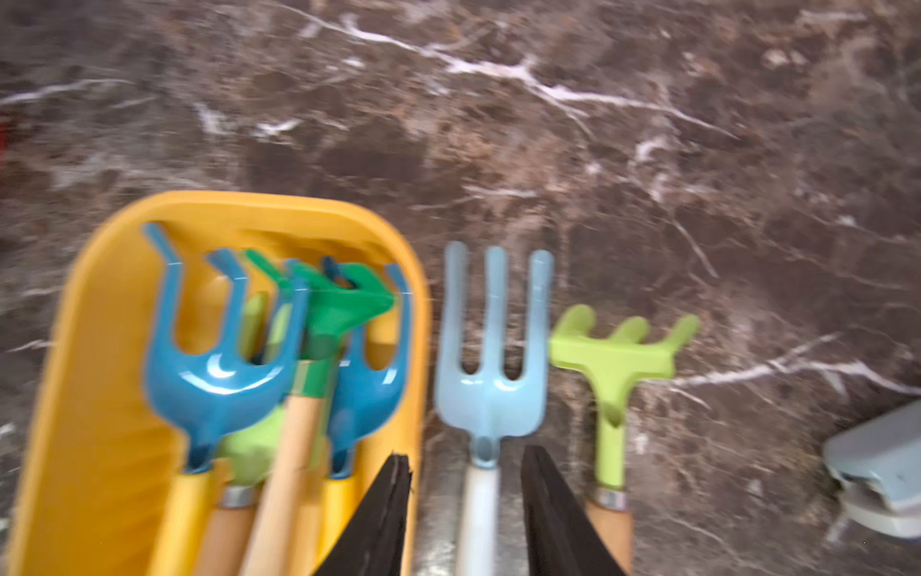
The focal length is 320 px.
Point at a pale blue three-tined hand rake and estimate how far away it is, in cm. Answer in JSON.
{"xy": [490, 394], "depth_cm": 19.0}
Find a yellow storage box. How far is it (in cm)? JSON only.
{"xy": [100, 309], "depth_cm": 15.4}
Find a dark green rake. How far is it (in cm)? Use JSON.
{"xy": [344, 305], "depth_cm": 18.5}
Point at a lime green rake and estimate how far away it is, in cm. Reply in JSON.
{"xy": [616, 354], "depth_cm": 19.0}
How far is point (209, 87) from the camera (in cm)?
23.2
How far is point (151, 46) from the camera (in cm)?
23.8
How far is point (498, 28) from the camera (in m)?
0.229
